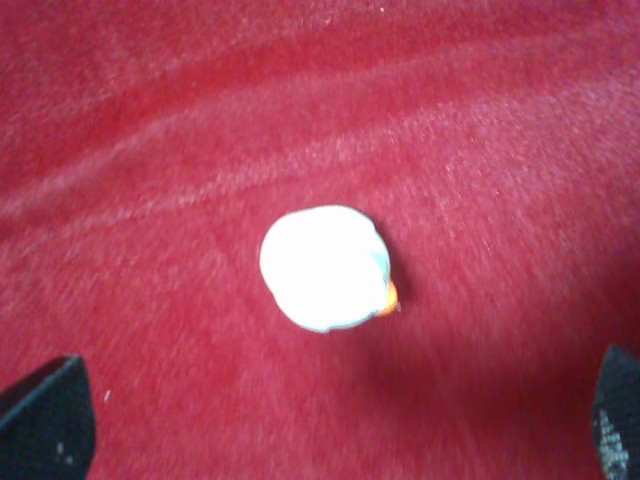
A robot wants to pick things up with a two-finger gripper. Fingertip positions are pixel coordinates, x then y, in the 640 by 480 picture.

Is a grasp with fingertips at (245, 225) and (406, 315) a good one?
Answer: Yes

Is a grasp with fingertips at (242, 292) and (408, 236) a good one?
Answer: Yes

